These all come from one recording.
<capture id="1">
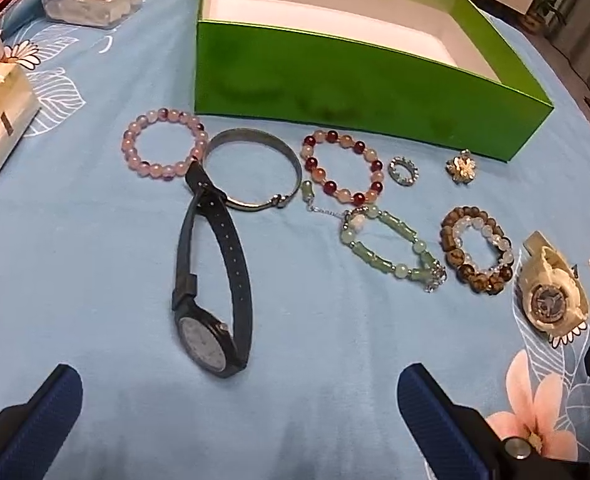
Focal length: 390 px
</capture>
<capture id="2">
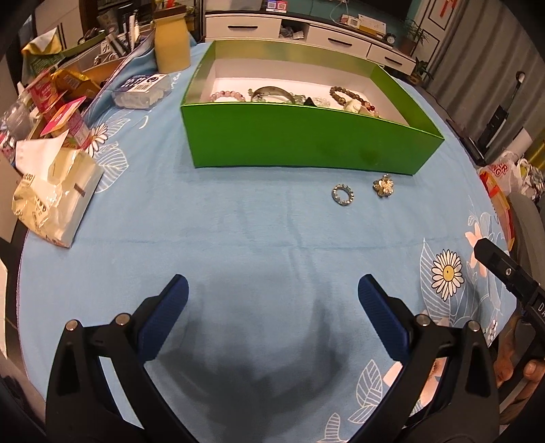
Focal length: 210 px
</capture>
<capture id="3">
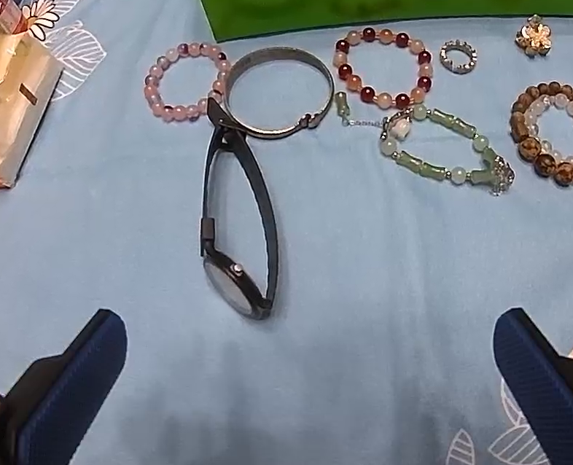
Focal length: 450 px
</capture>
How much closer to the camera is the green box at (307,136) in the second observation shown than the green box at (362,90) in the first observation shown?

6.7 cm

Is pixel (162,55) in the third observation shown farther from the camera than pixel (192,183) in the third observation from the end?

yes

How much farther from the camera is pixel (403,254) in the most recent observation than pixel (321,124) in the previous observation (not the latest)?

4.2 cm

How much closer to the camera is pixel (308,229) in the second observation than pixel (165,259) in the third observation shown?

3.8 cm

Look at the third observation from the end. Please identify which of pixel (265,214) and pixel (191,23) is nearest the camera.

pixel (265,214)

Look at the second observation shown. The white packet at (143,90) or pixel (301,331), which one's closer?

pixel (301,331)

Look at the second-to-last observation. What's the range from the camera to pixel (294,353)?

12.8 cm

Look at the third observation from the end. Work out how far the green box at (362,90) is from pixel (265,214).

10.6 cm

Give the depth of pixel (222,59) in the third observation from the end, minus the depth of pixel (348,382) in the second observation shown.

8.9 cm

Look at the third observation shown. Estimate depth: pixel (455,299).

18.9 cm

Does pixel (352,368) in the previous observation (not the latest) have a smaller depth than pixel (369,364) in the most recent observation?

yes

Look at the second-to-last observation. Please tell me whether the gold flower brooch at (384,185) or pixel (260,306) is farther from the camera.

the gold flower brooch at (384,185)

